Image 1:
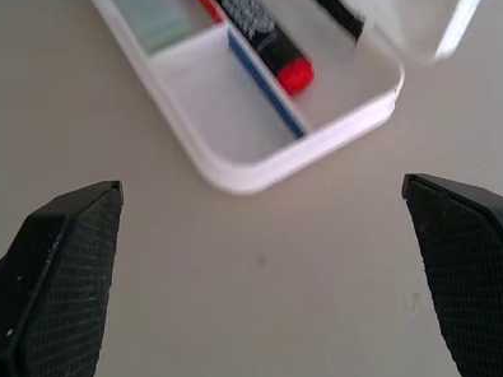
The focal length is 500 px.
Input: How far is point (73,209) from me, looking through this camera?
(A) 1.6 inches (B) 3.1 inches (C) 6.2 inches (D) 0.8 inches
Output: B
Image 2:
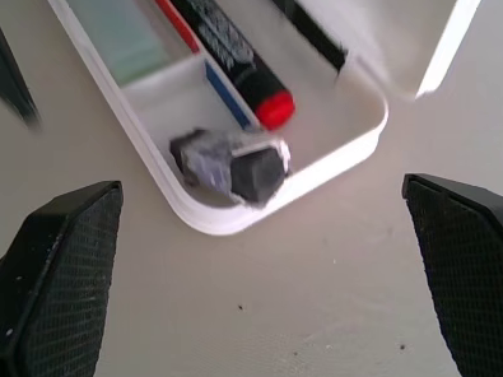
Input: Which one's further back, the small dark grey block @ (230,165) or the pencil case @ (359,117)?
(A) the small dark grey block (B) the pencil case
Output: B
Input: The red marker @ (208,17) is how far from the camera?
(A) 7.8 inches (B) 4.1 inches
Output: A
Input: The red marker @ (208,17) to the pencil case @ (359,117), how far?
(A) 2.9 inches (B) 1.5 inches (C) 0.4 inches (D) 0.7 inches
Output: A
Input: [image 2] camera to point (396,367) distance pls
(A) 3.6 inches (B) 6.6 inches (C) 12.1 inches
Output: B
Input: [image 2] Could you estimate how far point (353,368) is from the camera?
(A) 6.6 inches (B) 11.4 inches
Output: A
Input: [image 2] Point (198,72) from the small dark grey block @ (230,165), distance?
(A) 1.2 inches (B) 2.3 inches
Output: B
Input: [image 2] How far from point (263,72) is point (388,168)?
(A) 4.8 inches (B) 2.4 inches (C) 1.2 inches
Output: B
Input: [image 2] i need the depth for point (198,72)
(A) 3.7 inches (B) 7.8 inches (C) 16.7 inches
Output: B
